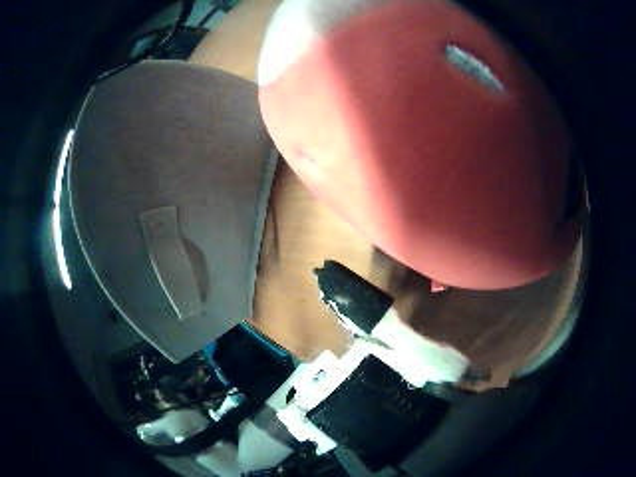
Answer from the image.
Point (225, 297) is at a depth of 0.160 m.
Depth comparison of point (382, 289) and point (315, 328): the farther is point (315, 328).
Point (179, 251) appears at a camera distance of 0.086 m.
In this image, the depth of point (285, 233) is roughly 0.143 m.
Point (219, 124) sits 0.067 m from the camera.
